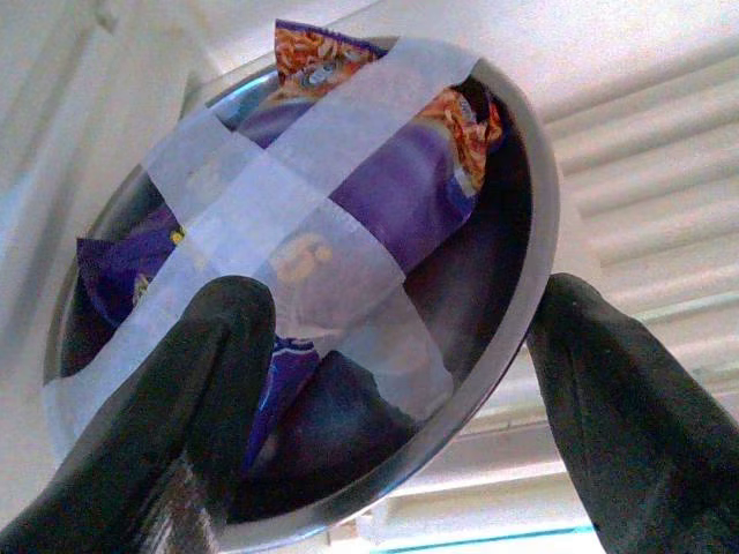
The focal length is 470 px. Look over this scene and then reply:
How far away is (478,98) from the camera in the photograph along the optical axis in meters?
0.14

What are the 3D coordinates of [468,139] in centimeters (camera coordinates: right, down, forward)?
(3.0, -4.0, 13.6)

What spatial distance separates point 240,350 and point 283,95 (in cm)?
11.6

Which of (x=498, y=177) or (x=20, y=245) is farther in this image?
(x=20, y=245)

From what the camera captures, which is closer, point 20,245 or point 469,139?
point 469,139

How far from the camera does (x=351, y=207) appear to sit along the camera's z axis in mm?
129

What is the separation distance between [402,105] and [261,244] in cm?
6.1

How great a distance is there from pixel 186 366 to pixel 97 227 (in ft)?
0.52

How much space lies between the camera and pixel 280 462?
120 millimetres

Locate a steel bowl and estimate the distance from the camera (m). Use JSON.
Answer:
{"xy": [483, 360], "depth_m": 0.096}

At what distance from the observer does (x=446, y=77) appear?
14.5cm

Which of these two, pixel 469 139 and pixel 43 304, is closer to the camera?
pixel 469 139

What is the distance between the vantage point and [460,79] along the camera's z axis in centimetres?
14.3

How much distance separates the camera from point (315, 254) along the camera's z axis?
0.13m

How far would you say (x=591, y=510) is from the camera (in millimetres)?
76

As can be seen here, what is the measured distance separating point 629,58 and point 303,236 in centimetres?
25.6

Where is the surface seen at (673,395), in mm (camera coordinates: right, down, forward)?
(42, 16, 62)

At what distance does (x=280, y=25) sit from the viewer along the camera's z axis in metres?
0.17
